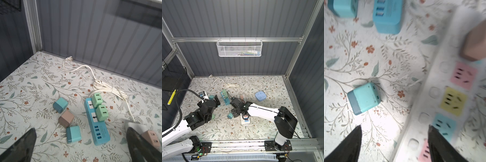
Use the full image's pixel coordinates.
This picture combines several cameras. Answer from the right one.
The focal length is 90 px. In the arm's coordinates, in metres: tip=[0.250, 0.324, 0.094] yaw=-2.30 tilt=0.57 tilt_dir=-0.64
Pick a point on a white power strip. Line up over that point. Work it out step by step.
White power strip: at (435, 98)
Going straight down, the gripper lands at: (396, 111)
Gap right in the image: about 0.064 m
Gap up in the image: about 0.026 m
Image right, in the arm's axes = (cos(yaw), sin(yaw)) = (cos(-2.30), sin(-2.30)) = (-0.666, -0.746)
Image up, in the arm's axes = (-sin(yaw), cos(yaw)) = (0.746, -0.666)
Move = gap right * image right + gap up * image up = 0.064 * (-0.666, -0.746) + 0.026 * (0.746, -0.666) = (-0.023, -0.065) m
Goal = tip + move = (0.250, 0.324) + (-0.023, -0.065) = (0.227, 0.259) m
Length of the move = sqrt((-0.023)^2 + (-0.065)^2) = 0.069 m
Lined up to begin with (within 0.02 m)? 0.069 >= 0.02, so no
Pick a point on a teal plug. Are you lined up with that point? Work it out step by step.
Teal plug: at (363, 98)
Going straight down, the gripper lands at: (396, 111)
Gap right in the image: about -0.056 m
Gap up in the image: about 0.025 m
Image right, in the arm's axes = (cos(yaw), sin(yaw)) = (cos(-2.30), sin(-2.30)) = (-0.666, -0.746)
Image up, in the arm's axes = (-sin(yaw), cos(yaw)) = (0.746, -0.666)
Move = gap right * image right + gap up * image up = -0.056 * (-0.666, -0.746) + 0.025 * (0.746, -0.666) = (0.056, 0.025) m
Goal = tip + move = (0.250, 0.324) + (0.056, 0.025) = (0.306, 0.349) m
Length of the move = sqrt(0.056^2 + 0.025^2) = 0.061 m
Lined up (within 0.02 m)? 0.061 >= 0.02, so no
